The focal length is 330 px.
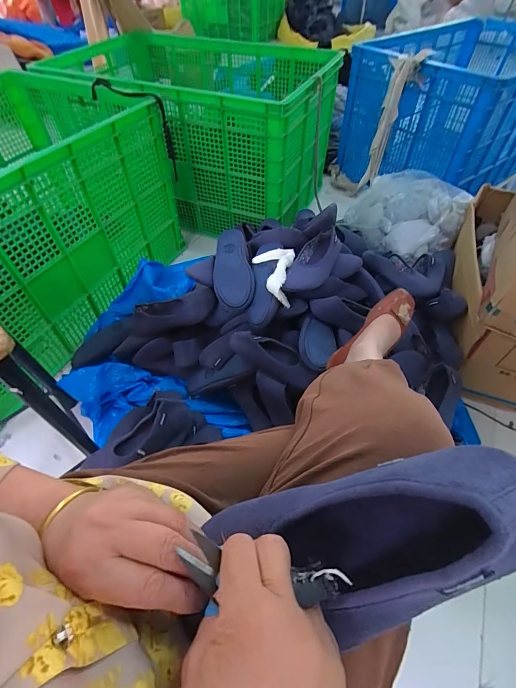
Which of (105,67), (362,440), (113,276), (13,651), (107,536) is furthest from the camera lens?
(105,67)

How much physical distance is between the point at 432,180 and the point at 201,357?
3.786 ft

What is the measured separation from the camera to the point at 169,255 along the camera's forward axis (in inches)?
54.74

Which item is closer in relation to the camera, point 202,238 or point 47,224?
point 47,224

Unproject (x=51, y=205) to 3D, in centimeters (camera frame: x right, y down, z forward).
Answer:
(-52.5, -35.3, 85.0)

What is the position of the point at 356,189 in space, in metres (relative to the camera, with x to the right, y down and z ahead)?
(0.507, -0.791, 1.712)

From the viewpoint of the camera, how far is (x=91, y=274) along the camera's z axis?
3.427 ft

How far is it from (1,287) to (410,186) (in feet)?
4.724

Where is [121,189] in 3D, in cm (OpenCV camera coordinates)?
(-42.7, -48.4, 104.4)

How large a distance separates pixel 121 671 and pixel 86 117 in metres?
1.617

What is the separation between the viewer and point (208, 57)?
1603 mm

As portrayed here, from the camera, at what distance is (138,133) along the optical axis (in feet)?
3.413

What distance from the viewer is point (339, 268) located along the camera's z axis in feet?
2.921

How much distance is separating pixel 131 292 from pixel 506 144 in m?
1.804

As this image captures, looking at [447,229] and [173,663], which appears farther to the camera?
[447,229]

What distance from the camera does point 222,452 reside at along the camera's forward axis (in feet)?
1.230

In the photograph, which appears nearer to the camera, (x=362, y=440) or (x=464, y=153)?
(x=362, y=440)

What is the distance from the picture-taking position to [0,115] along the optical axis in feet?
4.162

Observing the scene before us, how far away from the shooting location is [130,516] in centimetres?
21.8

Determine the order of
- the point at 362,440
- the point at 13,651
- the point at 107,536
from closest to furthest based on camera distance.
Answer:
the point at 13,651 → the point at 107,536 → the point at 362,440

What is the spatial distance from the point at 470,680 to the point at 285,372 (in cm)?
67.7

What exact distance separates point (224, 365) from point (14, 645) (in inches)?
29.74

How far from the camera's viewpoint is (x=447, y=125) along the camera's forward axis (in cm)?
140.2
